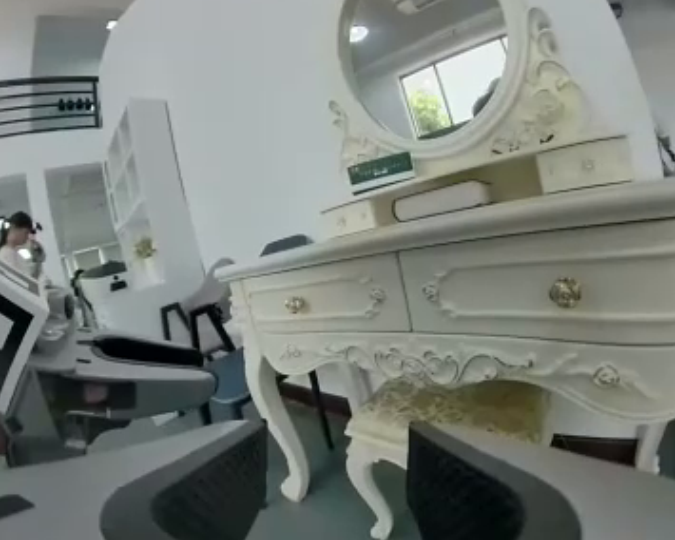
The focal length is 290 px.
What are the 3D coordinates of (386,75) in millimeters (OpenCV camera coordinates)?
(128, -510, 668)

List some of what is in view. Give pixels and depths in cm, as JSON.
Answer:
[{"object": "stool", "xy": [466, 413], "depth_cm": 43.1}]

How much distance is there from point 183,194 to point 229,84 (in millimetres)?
689

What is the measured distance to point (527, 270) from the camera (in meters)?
0.266

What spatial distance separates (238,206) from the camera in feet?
3.849

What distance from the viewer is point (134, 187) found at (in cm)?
143.9

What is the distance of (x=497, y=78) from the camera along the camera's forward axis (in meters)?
0.510

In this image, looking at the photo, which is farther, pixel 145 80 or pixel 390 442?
pixel 145 80

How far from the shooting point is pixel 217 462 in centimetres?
6.7

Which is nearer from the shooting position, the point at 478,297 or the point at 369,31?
the point at 478,297

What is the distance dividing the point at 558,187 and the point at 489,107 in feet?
0.762

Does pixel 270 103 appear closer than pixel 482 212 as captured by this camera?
No

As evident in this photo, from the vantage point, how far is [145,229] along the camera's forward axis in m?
1.676

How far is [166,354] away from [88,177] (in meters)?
3.314

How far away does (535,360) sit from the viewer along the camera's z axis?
10.93 inches

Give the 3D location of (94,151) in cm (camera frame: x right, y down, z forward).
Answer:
(-231.0, -115.0, 215.7)

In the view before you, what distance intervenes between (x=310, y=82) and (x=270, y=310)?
705mm

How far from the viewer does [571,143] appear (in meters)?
0.386
